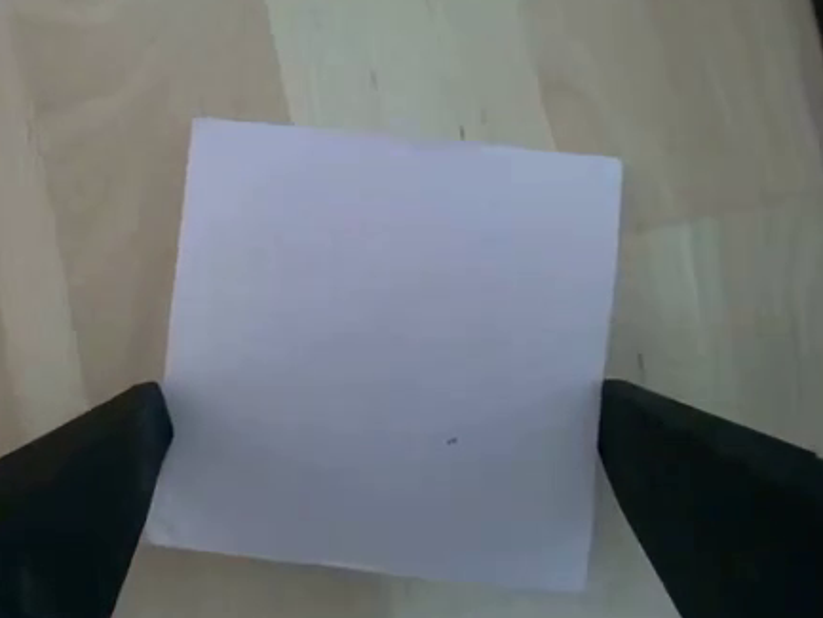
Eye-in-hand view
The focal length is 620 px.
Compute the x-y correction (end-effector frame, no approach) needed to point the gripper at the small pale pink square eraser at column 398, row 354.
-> right: 0.1 cm / up: 1.4 cm
